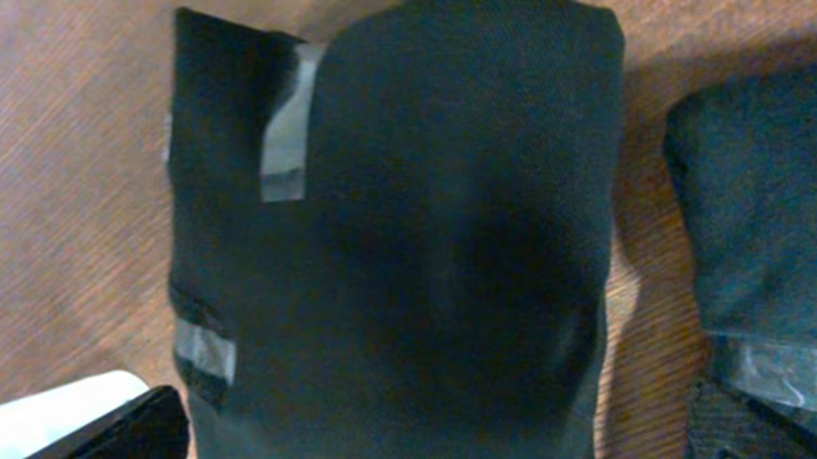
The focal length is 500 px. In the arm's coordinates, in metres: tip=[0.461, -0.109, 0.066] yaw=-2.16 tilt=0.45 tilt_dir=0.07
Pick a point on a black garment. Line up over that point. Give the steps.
Black garment: at (397, 292)
Where the gripper would land: (447, 365)
Offset right in the image ≈ -0.013 m
Offset up in the image ≈ 0.018 m
Image right, in the arm's axes = (cos(yaw), sin(yaw)) = (cos(-2.16), sin(-2.16)) = (-0.556, -0.831)
Image up, in the arm's axes = (-sin(yaw), cos(yaw)) = (0.831, -0.556)
Move = offset right · image right + offset up · image up = -0.013 · (-0.556, -0.831) + 0.018 · (0.831, -0.556) = (0.022, 0.001) m
New position = tip + move = (0.461, -0.109) + (0.022, 0.001) = (0.483, -0.108) m
Distance to move = √(0.022² + 0.001²) = 0.022 m
Already lined up (within 0.02 m)? 0.022 ≥ 0.02, so no
